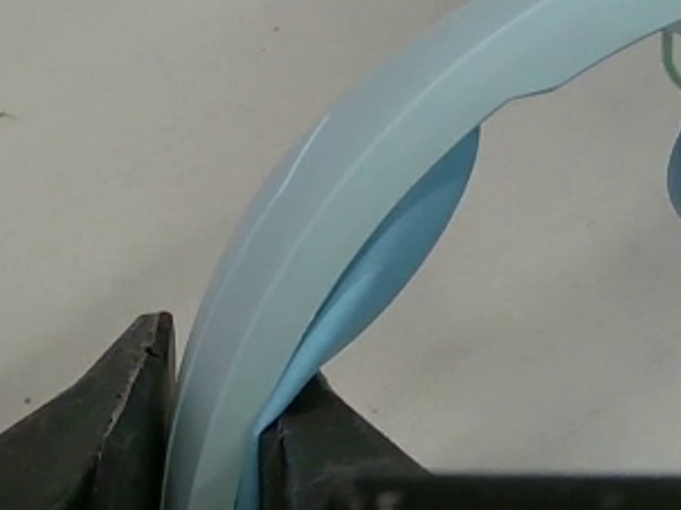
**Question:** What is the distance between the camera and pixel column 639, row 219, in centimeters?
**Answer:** around 44.2 cm

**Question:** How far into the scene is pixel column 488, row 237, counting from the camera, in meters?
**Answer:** around 0.433 m

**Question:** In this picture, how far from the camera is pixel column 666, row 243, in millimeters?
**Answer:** around 438 mm

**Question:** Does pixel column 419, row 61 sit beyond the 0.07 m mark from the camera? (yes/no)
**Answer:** yes

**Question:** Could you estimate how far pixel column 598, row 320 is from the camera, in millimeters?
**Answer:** around 421 mm

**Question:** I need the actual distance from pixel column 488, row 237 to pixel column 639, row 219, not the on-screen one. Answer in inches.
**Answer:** around 2.9 in

